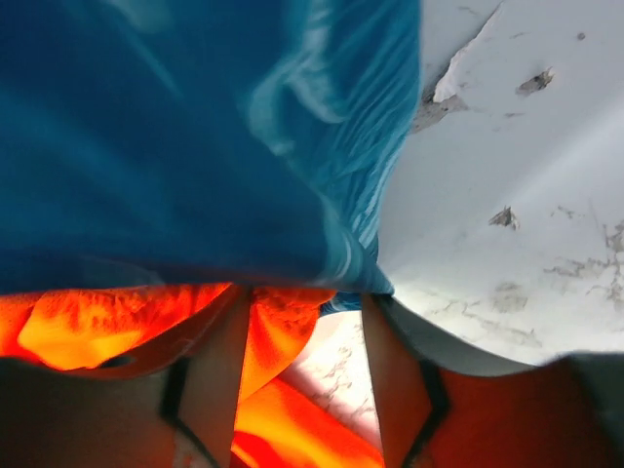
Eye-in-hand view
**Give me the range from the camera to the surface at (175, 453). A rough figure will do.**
About 0.07 m.

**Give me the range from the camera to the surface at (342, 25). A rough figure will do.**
About 0.13 m.

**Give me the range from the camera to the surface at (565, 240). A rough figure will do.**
About 0.13 m.

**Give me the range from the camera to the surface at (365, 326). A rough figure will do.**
About 0.13 m.

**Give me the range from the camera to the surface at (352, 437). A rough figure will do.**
About 0.19 m.

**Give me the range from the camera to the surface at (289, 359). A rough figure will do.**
About 0.16 m.

